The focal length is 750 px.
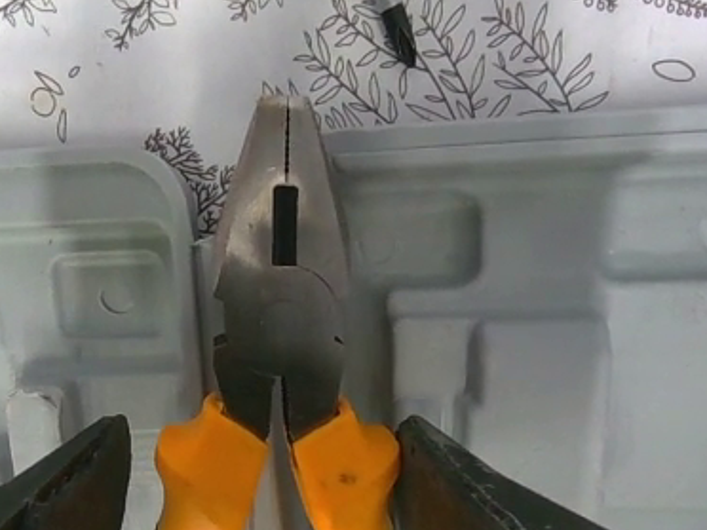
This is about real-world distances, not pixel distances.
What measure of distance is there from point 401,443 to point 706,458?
0.243ft

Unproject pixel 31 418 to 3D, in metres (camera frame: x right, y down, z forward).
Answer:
(-0.070, 0.033, 0.153)

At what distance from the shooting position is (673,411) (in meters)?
0.167

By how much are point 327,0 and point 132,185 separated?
5.5 centimetres

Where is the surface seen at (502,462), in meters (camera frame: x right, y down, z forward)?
(0.034, 0.045, 0.170)

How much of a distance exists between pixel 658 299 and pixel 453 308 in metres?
0.042

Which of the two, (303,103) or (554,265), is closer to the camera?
(303,103)

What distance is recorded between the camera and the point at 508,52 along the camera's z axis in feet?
0.517

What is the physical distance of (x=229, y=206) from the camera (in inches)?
4.97

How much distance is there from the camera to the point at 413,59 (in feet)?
0.515

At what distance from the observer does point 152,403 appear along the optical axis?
162 mm

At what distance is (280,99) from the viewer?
12.4 centimetres

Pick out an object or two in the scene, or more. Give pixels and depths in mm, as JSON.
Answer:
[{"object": "orange-handled pliers", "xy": [348, 472], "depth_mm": 126}]

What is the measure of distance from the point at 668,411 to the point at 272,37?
0.116m

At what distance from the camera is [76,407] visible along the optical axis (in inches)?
6.30

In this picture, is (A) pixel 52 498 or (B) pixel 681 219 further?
(B) pixel 681 219

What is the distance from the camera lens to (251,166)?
124 mm
